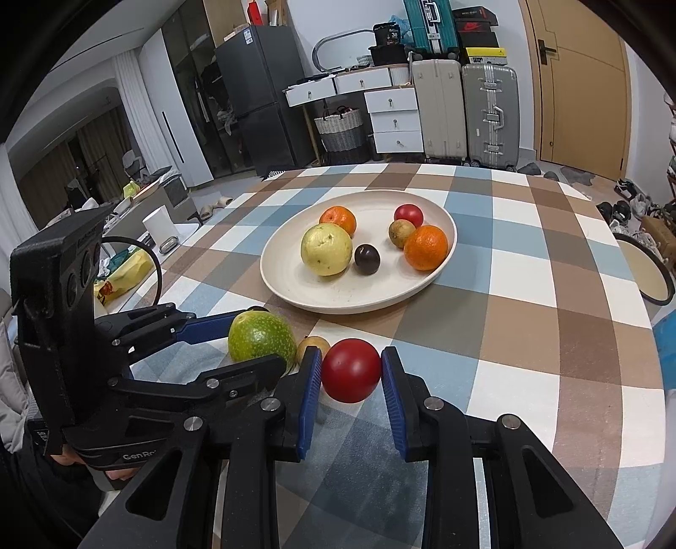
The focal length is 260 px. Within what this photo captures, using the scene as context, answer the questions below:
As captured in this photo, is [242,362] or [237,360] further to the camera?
[237,360]

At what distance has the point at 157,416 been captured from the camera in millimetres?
80

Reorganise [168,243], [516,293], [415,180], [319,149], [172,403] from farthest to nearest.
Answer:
[319,149]
[168,243]
[415,180]
[516,293]
[172,403]

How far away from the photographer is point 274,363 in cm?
13.8

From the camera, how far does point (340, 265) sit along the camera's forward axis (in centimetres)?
24.0

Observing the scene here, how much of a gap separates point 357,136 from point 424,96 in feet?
2.260

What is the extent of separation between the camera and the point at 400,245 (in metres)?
0.265

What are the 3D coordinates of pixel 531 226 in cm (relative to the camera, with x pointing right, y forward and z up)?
(23.0, 26.4, 8.4)

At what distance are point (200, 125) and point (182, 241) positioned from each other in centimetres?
272.0

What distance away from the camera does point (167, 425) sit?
0.080 metres

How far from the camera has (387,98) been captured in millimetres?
1457

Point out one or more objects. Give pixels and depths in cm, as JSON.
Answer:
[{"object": "red fruit", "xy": [352, 370], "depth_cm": 11.2}]

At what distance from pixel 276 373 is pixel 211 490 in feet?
0.286

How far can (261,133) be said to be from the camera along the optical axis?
2015 mm

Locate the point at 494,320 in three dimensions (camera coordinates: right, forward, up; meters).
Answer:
(0.119, 0.190, -0.024)

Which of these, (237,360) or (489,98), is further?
(489,98)

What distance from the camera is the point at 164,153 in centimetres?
260.3

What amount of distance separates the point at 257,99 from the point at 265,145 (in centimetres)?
48.7
